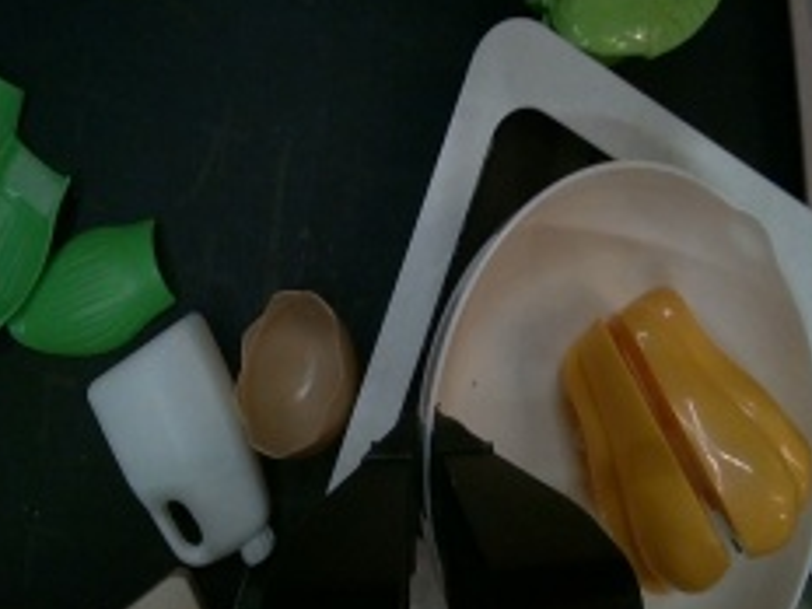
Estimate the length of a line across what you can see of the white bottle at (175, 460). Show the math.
Physical size ≈ 3.5 cm
Opposite edges: (130, 482), (240, 430)
Apparent size = √((240 − 130)² + (482 − 430)²) = 122 px
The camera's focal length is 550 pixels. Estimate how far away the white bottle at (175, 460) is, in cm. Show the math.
Distance = focal length × physical size / apparent size = 550 × 3.5 / 122 = 15.8 cm
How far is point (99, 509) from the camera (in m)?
0.183
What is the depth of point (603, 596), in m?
0.071
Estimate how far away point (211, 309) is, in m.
0.183
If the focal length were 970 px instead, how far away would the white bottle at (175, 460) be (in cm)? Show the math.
Distance = focal length × physical size / apparent size = 970 × 3.5 / 122 = 27.8 cm
